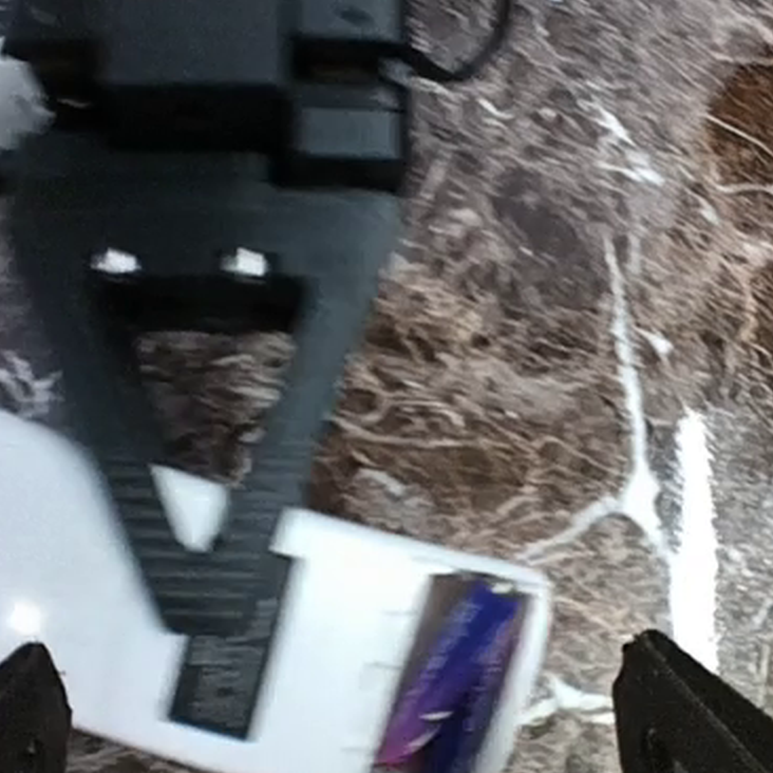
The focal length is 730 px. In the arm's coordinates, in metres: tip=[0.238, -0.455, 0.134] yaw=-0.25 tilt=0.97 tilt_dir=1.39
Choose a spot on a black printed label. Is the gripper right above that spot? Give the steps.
Black printed label: pixel (214, 700)
Going straight down, the gripper lands at: (360, 688)
Gap right in the image ≈ -0.025 m
Gap up in the image ≈ -0.002 m
Image right, in the arm's axes = (cos(yaw), sin(yaw)) = (cos(-0.25), sin(-0.25)) = (0.969, -0.247)
Image up, in the arm's axes = (-sin(yaw), cos(yaw)) = (0.247, 0.969)
Move = gap right × image right + gap up × image up = -0.025 × (0.969, -0.247) + (-0.002) × (0.247, 0.969) = (-0.025, 0.004) m
Target = tip + move = (0.238, -0.455) + (-0.025, 0.004) = (0.213, -0.451) m
Length of the move = √((-0.025)² + 0.004²) = 0.025 m
Lined up (within 0.02 m)? 0.025 ≥ 0.02, so no
